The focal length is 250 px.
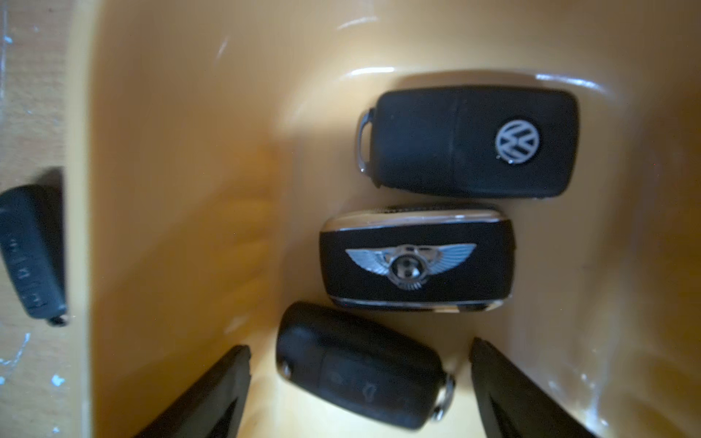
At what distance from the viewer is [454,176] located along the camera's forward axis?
7.8cm

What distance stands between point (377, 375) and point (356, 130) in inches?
3.41

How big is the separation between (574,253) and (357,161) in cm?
8.7

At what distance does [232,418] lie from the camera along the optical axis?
8.9 cm

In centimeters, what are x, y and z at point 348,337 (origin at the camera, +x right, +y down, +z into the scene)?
(-0.2, 4.2, 9.2)

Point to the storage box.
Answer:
(170, 159)

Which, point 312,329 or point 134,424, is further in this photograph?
point 312,329

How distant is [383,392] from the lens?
90mm

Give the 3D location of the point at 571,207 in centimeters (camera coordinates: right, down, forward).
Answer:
(7.9, -0.3, 9.0)

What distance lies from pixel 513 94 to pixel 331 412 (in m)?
0.137

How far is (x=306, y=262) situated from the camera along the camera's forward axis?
0.107 m

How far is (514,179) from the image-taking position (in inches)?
2.97

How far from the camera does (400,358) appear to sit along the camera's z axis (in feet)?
0.299

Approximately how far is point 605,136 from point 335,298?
0.358 feet

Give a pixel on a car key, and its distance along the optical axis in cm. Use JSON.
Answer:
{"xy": [358, 373], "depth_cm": 9.1}

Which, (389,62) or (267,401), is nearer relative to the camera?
(389,62)

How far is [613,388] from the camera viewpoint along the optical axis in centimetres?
9.3

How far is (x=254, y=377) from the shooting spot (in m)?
0.105
